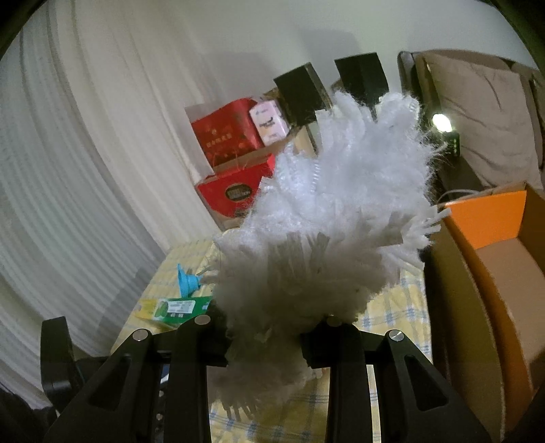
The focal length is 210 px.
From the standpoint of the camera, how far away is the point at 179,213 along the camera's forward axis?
2.261 ft

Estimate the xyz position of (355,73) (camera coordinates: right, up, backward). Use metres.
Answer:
(0.333, 0.592, -0.590)

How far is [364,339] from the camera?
0.071 metres

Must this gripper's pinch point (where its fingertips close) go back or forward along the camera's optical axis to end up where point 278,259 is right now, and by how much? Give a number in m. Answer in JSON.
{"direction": "back", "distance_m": 0.051}

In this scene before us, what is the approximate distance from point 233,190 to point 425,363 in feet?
2.572

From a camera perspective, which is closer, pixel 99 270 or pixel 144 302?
pixel 144 302

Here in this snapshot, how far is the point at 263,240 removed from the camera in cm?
8.1

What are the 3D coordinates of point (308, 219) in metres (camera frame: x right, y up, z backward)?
(0.015, 0.004, -0.079)

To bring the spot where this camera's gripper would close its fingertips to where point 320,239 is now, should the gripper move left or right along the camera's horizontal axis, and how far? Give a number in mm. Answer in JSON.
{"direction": "right", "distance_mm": 18}

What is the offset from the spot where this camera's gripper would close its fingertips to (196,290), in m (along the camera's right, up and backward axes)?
(-0.142, -0.086, -0.260)

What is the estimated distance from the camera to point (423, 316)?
7.25 inches

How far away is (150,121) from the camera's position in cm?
59.0

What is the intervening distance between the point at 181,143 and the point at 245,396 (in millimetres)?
883

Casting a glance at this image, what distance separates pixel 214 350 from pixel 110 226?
0.669 m

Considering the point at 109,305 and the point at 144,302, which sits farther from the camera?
the point at 109,305

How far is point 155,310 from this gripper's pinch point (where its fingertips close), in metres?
0.264

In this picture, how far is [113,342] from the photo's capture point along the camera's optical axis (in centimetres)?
50.4

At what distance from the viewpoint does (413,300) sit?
20.4 cm

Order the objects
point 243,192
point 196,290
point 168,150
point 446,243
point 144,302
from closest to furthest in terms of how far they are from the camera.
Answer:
point 446,243 < point 144,302 < point 196,290 < point 168,150 < point 243,192

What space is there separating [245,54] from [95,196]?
958 mm

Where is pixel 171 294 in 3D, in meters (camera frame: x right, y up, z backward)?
(-0.221, -0.150, -0.429)

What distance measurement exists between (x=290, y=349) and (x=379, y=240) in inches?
2.32

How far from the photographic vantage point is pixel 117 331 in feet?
1.741

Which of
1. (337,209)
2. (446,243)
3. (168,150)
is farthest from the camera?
(168,150)

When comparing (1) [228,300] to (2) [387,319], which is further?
(2) [387,319]

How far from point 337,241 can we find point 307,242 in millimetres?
11

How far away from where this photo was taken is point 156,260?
2.110 feet
